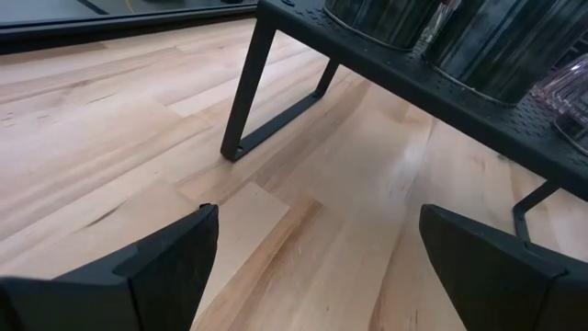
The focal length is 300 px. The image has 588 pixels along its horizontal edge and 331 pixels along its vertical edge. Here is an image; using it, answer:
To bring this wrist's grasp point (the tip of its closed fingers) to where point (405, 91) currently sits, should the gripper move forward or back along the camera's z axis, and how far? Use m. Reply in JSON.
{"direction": "forward", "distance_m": 0.066}

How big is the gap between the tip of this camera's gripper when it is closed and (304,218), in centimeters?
14.0

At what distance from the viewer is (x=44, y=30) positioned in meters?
0.29

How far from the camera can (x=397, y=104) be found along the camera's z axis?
1.604 feet

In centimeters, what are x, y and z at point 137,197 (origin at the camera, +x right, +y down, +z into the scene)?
(-11.4, 2.1, 21.2)

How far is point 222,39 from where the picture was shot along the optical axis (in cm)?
44.7

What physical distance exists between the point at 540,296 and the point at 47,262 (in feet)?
0.72

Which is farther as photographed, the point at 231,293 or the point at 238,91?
the point at 238,91

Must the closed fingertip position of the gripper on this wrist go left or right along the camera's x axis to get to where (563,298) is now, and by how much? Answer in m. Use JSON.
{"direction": "right", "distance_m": 0.041}

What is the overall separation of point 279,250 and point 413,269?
0.379 ft

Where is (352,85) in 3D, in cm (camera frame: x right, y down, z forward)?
(9.1, -13.6, 48.5)

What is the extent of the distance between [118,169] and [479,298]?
23.7cm

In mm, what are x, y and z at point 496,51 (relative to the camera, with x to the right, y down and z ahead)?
(123, -72, 180)

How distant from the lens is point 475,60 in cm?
18.8

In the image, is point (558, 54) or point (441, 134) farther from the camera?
point (441, 134)

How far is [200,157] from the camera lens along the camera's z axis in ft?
0.85

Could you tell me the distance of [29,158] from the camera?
0.21 metres

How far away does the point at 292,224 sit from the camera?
239 mm

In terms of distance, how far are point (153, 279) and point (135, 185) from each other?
7.01 inches

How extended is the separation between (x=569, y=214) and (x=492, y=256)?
477 mm

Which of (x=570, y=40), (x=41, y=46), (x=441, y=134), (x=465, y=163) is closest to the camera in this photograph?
(x=570, y=40)

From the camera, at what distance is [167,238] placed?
0.250 ft

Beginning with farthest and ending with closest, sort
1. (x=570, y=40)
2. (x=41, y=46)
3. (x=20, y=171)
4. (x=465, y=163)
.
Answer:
1. (x=465, y=163)
2. (x=41, y=46)
3. (x=20, y=171)
4. (x=570, y=40)

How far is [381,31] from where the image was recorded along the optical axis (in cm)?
19.9

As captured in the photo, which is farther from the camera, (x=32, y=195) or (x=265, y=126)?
(x=265, y=126)

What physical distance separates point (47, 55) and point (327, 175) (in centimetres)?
30.2

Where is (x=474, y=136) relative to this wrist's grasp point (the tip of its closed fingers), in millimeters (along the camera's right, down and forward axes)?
(92, -37, 60)
